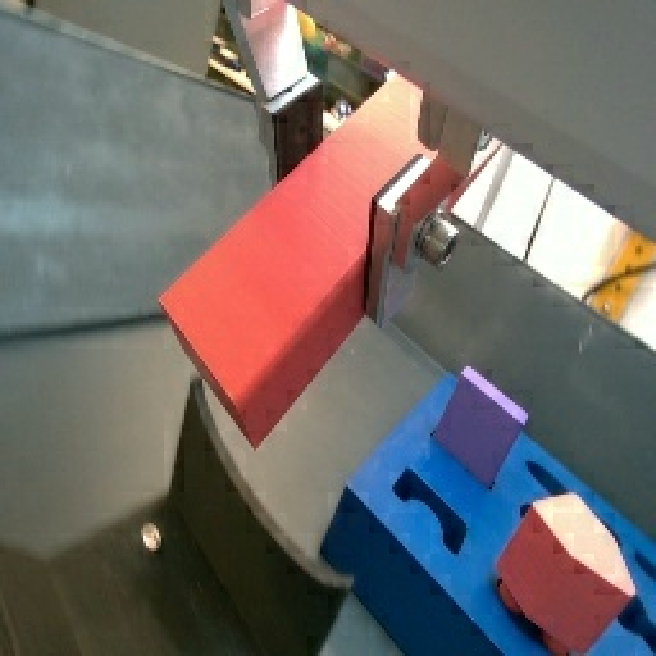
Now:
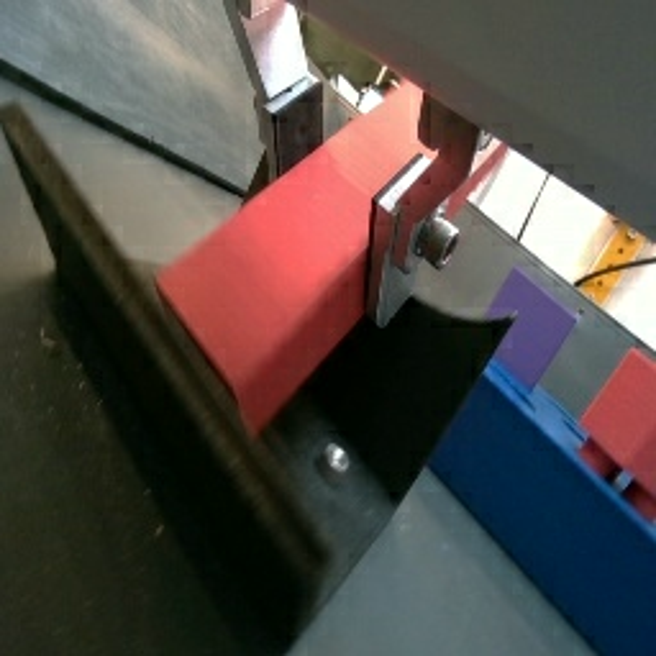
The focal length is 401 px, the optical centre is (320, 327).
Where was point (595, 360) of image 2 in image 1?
[610, 380]
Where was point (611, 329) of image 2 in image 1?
[625, 345]
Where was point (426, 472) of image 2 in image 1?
[359, 616]
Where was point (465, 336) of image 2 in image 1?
[317, 591]
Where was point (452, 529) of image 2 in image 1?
out of view
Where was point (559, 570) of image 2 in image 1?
out of view
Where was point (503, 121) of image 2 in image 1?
on the gripper
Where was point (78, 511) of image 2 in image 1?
out of view
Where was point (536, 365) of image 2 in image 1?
[490, 465]
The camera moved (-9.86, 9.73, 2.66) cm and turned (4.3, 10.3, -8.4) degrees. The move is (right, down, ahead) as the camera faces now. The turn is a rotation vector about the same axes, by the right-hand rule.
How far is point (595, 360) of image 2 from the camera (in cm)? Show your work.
In image 1: (610, 380)
Lens distortion: small, but non-square pixels can throw off triangulation
Estimated depth ≈ 49.1 cm
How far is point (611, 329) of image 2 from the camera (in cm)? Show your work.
In image 1: (625, 345)
Lens distortion: small
Without the rotation = (625, 345) rotated by (-4.3, -10.3, 8.4) degrees = (519, 407)
Parallax in x = 519 - 611 = -92 px
Pixels from centre = 519 - 320 = 199 px
Depth = (focal length · move right - pixels from centre · move ahead) / parallax = (401 · (-9.86) - 199 · 2.66) / (-92) = (-3953.86 - 529.34) / (-92) = -4483.2 / (-92) = 48.7 cm
